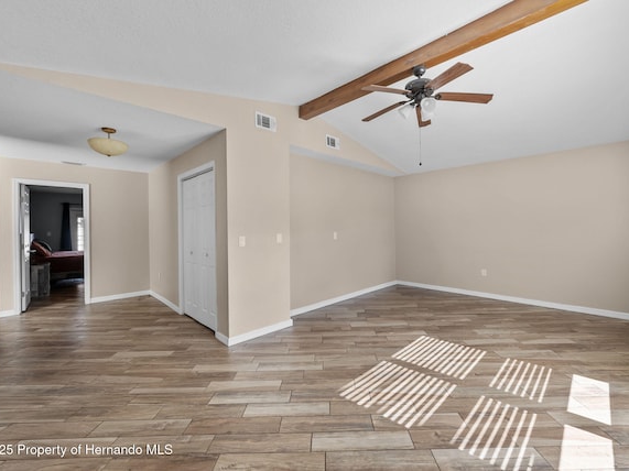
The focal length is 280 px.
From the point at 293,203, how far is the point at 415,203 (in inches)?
115

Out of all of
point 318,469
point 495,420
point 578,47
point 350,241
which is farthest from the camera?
point 350,241

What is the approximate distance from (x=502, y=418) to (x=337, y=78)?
3305 millimetres

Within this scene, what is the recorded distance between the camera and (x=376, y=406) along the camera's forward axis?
2019mm

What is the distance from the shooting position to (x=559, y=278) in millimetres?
4200

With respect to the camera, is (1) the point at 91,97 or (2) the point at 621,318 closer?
(1) the point at 91,97

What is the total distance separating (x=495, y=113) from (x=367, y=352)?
3319 mm

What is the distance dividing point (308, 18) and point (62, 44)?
1746 mm

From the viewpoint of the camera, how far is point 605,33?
7.25 feet

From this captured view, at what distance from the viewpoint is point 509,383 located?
2249 millimetres

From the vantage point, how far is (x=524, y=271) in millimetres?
4524

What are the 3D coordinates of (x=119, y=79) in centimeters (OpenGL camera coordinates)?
(-170, 137, -255)

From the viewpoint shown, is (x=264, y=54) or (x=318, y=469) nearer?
(x=318, y=469)

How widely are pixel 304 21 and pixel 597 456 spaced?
3310 mm

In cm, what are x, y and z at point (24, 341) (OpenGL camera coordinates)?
(-330, -122, -337)

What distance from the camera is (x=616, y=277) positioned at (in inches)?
147

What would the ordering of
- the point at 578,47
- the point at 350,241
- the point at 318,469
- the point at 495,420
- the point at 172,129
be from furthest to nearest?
1. the point at 350,241
2. the point at 172,129
3. the point at 578,47
4. the point at 495,420
5. the point at 318,469

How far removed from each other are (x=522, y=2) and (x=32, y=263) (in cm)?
835

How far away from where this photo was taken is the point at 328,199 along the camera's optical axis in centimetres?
481

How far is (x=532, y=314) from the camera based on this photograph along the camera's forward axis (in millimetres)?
3981

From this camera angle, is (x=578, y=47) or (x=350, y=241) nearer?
(x=578, y=47)

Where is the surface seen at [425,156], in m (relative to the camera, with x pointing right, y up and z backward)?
(2.01, 1.42, -5.00)

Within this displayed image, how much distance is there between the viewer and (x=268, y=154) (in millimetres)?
3535
